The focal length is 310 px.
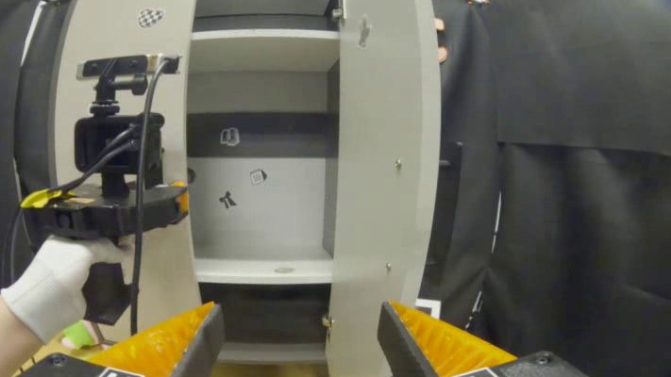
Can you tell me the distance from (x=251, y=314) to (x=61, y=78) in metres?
0.699

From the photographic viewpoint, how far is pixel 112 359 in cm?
6.8

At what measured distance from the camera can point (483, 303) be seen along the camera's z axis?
1.159 m

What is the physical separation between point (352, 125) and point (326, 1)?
38.4 centimetres

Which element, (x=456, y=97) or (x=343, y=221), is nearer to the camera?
(x=343, y=221)

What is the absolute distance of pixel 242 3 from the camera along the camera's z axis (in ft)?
1.662

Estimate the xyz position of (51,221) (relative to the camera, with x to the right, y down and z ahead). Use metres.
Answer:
(-0.208, 0.028, 0.148)

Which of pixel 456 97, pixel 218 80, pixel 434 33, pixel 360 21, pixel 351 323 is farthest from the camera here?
pixel 456 97

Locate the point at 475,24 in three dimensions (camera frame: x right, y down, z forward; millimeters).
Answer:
(612, -768, 993)

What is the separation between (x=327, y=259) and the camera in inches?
24.27

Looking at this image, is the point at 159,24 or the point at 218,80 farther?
the point at 218,80

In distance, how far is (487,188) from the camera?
1.091 metres

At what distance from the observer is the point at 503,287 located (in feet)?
3.477

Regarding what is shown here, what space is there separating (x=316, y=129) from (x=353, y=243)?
0.407 metres

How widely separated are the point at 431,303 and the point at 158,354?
32.09 inches

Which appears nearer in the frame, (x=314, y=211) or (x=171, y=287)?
(x=171, y=287)

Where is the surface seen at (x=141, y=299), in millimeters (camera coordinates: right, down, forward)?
(-335, 224, 417)

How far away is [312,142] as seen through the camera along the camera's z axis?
70.7 centimetres

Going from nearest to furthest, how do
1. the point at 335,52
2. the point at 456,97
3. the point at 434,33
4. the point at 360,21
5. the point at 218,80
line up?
1. the point at 434,33
2. the point at 360,21
3. the point at 335,52
4. the point at 218,80
5. the point at 456,97

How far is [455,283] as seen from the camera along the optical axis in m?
1.151

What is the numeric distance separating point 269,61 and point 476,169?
87.9 cm

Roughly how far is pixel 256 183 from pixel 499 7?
1241 millimetres

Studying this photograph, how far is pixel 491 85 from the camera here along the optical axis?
103.2 cm
